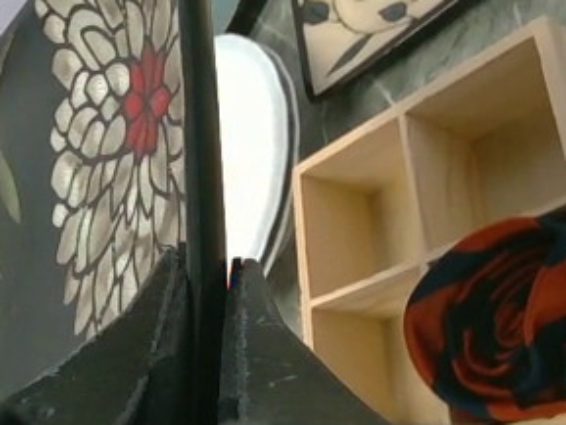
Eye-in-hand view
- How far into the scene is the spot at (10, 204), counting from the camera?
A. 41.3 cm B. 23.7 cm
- B. 23.7 cm
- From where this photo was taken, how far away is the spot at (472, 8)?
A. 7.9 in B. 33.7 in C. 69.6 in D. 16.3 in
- D. 16.3 in
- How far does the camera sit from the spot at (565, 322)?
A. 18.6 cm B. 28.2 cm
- B. 28.2 cm
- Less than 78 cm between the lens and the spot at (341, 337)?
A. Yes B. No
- A. Yes
